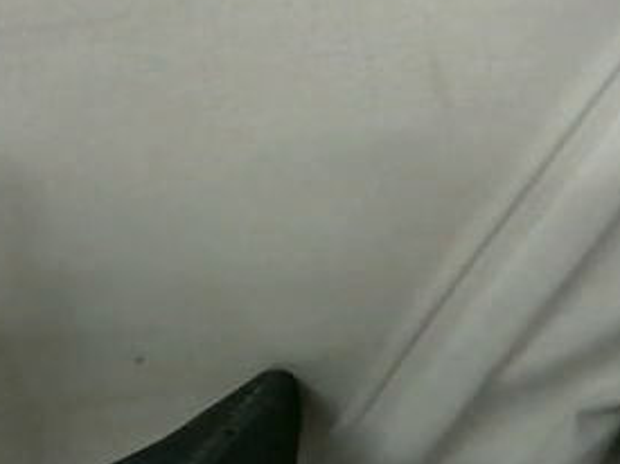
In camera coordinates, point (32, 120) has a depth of 16.0 cm.
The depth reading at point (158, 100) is 15.1 cm.
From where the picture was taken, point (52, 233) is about 16.0 cm away.
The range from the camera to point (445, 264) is 13.3 cm.
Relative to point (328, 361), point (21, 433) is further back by 2.7 cm.
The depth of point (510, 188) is 12.8 cm.
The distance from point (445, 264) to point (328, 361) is 2.5 cm.
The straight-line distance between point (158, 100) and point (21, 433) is 6.7 cm.
